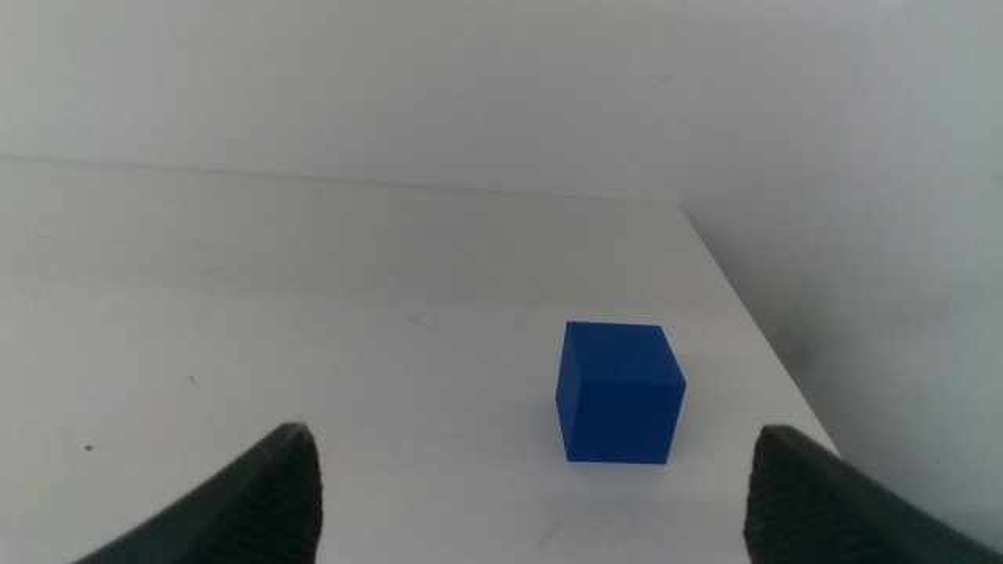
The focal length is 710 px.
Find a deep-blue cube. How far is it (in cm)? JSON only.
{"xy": [621, 384], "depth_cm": 32.1}
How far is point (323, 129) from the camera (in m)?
0.609
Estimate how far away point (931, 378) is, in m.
0.492
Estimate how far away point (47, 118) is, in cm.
60.1
